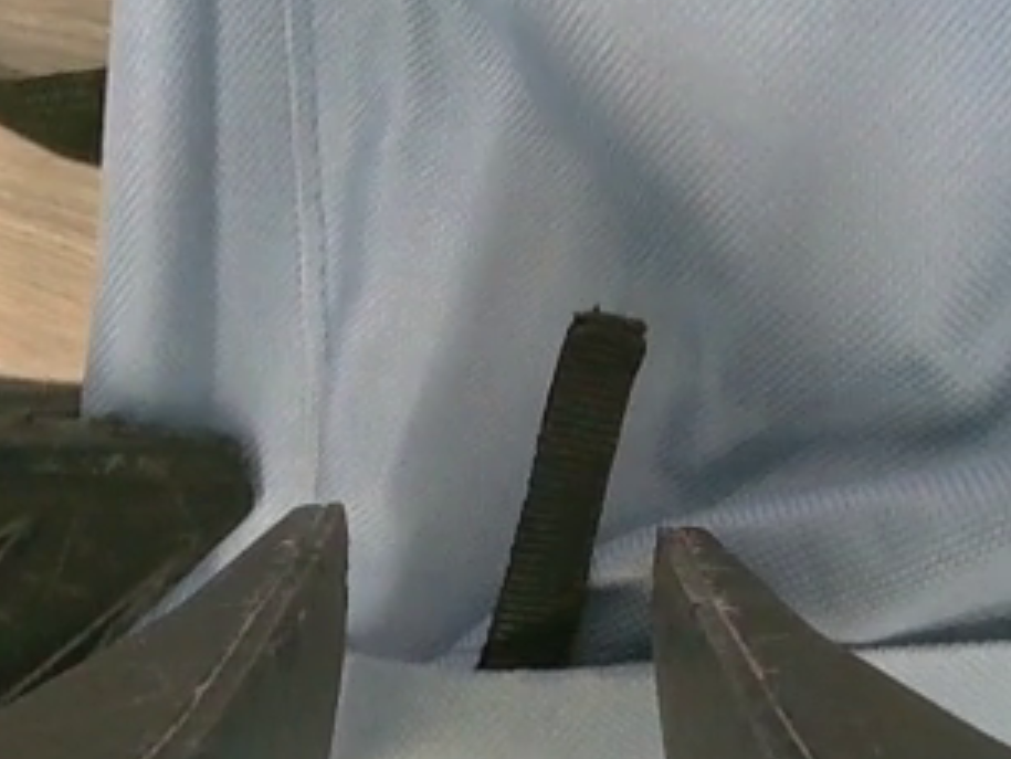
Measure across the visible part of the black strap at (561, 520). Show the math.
True size: about 4.5 cm
Endpoints: (523, 668), (614, 315)
Apparent size = sqrt((614 - 523)^2 + (668 - 315)^2) = 365 px
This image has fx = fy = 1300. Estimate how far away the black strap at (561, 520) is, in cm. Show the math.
Depth = focal length * true size / apparent size = 1300 * 4.5 / 365 = 16.0 cm
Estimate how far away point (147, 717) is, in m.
0.087
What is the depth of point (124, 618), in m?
0.180
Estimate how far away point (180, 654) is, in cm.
9.9
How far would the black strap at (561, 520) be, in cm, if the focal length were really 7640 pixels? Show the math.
Depth = focal length * true size / apparent size = 7640 * 4.5 / 365 = 94.2 cm
